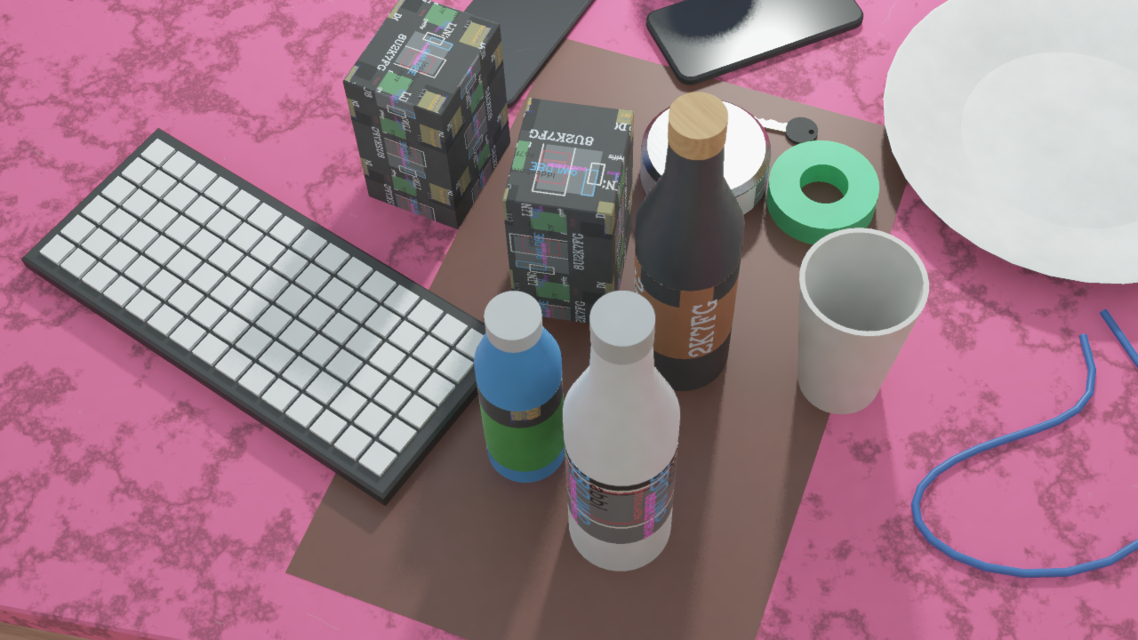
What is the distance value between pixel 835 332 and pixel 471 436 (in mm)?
233

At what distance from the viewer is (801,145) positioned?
101.6cm

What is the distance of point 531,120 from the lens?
0.90 meters

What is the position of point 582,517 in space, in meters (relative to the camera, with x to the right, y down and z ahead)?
(0.008, 0.108, 0.839)

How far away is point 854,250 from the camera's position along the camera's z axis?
34.61 inches

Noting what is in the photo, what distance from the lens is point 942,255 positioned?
0.99 m

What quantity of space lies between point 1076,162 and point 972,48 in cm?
11.2

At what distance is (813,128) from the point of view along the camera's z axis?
41.06 inches

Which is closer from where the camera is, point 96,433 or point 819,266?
point 819,266

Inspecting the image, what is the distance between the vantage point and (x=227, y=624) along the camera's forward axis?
2.859ft

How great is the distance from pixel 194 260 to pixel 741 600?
1.338ft

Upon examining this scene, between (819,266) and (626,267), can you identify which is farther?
(626,267)

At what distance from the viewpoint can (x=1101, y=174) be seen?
1.02 meters

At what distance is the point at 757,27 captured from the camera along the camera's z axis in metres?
1.08

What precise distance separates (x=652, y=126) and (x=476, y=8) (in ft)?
0.60

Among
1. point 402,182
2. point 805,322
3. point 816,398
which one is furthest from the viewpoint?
point 402,182

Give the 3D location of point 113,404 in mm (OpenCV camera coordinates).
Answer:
(-282, 52, 948)
